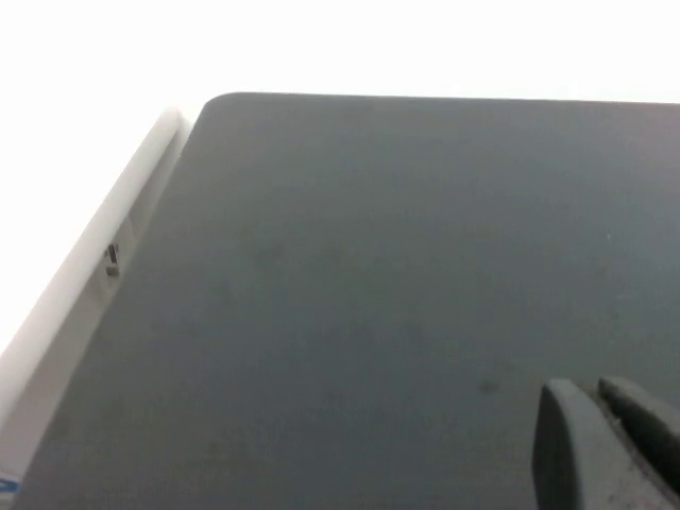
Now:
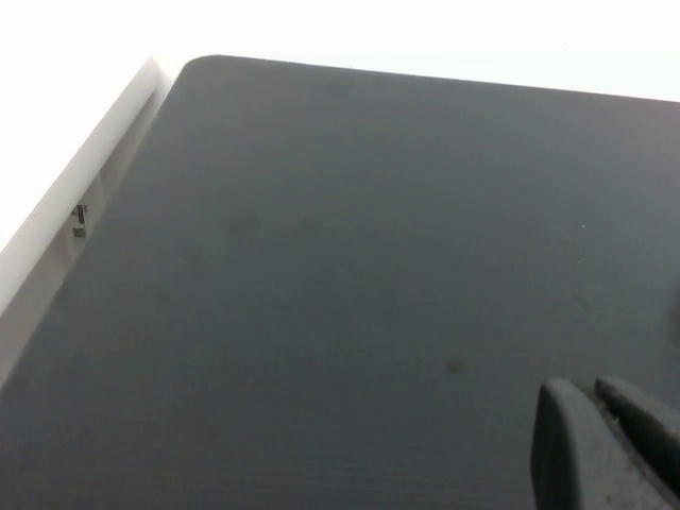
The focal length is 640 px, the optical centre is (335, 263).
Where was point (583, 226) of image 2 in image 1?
[608, 239]
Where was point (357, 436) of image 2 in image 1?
[391, 464]
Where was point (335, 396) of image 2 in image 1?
[367, 425]
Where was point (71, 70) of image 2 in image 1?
[97, 118]
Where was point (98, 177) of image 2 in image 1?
[128, 219]
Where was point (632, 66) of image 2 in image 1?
[648, 73]
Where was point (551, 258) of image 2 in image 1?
[577, 273]
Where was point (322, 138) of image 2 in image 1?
[341, 167]
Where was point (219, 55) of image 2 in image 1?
[238, 92]
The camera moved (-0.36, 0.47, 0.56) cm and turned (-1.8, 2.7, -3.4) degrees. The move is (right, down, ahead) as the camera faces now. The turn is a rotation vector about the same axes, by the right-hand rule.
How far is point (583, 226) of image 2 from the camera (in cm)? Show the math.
Same point in image 1: (608, 239)
Lens distortion: small
Corrected for the turn = (608, 239) rotated by (1.8, -2.7, 3.4) degrees = (575, 235)
Parallax in y = 235 - 226 = 9 px, too small to triangulate
Depth ≈ 41.4 cm
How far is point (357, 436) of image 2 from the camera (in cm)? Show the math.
Same point in image 1: (391, 464)
Lens distortion: small
Corrected for the turn = (391, 464) rotated by (1.8, -2.7, 3.4) degrees = (349, 444)
Parallax in x = 349 - 357 = -8 px, too small to triangulate
Depth ≈ 28.0 cm
